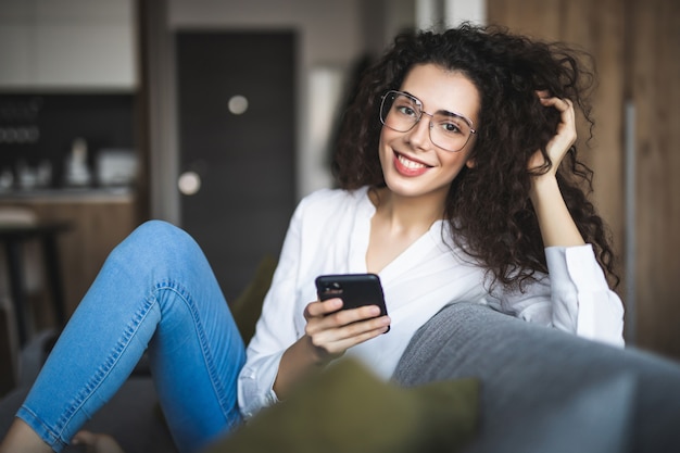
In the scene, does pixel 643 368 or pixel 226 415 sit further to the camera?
pixel 226 415

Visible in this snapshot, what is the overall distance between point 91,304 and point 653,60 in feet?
9.50

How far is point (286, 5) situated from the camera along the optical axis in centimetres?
609

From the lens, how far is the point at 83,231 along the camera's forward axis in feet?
16.5

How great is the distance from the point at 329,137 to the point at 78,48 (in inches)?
81.1

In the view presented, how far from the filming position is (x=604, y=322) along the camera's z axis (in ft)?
4.26

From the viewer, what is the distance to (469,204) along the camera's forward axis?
1.56 metres

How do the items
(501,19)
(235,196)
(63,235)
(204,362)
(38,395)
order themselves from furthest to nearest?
1. (235,196)
2. (63,235)
3. (501,19)
4. (204,362)
5. (38,395)

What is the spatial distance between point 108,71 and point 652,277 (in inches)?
159

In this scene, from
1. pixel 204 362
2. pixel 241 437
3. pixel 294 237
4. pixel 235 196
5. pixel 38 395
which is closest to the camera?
pixel 241 437

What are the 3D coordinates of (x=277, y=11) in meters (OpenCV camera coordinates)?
(-0.53, -1.82, 6.07)

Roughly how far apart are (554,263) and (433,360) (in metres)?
0.35

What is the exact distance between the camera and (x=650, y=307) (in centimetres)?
336

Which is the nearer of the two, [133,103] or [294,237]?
[294,237]

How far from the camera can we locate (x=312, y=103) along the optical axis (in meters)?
6.09

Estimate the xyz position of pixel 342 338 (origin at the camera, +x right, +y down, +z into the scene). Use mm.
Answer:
(5, 190, 1220)

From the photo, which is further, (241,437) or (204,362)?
(204,362)

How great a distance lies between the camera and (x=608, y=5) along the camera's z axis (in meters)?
3.26

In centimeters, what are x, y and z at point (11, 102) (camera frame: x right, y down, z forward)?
(-261, -98, 571)

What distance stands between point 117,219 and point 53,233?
102 cm

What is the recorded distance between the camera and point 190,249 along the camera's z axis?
1434mm

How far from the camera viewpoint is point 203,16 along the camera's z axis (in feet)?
19.7

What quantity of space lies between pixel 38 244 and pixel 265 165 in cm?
231
